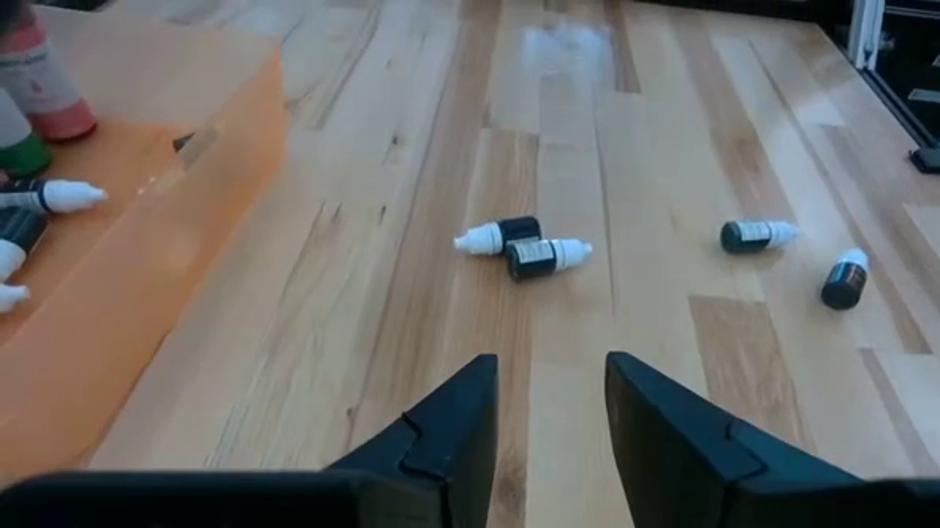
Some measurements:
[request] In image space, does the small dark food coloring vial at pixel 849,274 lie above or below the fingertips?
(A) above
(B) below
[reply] (A)
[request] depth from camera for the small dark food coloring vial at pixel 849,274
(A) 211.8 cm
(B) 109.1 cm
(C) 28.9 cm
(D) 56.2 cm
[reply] (C)
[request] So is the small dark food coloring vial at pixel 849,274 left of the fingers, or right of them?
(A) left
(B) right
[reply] (B)
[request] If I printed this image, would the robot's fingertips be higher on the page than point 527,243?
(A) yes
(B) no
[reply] (B)
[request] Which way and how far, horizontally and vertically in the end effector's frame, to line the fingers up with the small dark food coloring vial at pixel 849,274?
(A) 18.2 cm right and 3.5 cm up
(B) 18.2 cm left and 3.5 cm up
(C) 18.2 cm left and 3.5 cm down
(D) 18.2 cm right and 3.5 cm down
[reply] (D)
